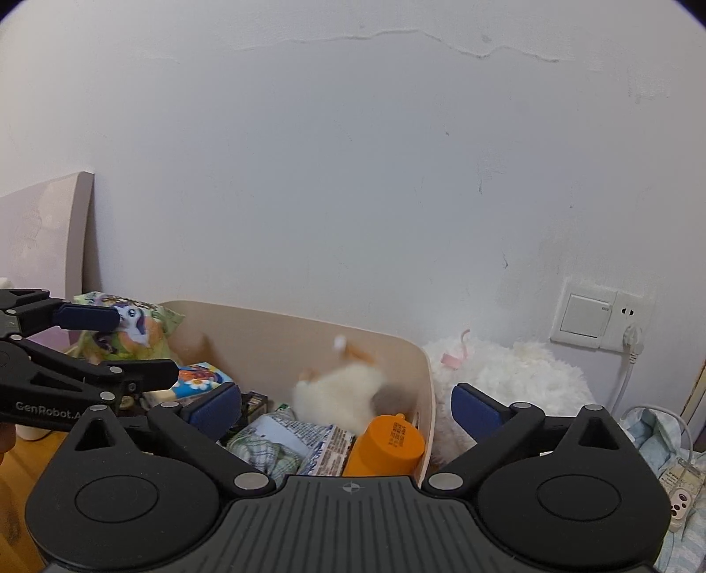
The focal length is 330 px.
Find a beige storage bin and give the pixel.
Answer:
[274, 331]

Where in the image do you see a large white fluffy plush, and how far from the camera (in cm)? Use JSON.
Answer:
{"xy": [508, 379], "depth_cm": 22.7}

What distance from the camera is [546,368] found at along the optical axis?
220mm

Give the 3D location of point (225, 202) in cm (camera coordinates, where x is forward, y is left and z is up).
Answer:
(39.2, 16.6, 14.1)

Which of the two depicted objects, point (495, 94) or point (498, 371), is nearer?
point (498, 371)

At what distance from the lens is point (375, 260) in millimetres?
396

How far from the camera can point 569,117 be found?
0.29 metres

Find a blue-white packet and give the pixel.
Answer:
[305, 441]

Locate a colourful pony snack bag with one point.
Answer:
[128,326]

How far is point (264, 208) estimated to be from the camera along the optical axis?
0.39 metres

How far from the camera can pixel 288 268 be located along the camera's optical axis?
16.29 inches

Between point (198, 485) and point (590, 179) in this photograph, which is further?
point (590, 179)

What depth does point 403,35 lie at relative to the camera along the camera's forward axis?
287mm

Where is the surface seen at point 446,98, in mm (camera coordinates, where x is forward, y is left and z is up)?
(315, -109, 246)

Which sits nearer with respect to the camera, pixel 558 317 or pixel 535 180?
pixel 535 180

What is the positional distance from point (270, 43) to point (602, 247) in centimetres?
49.9

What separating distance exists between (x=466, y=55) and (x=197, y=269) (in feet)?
1.48

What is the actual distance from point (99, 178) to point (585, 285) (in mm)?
738

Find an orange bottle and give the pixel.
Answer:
(388, 445)

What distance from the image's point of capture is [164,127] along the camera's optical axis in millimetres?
359

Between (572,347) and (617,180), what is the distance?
9.31 inches

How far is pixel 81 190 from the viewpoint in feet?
1.30

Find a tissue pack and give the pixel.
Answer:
(199, 379)
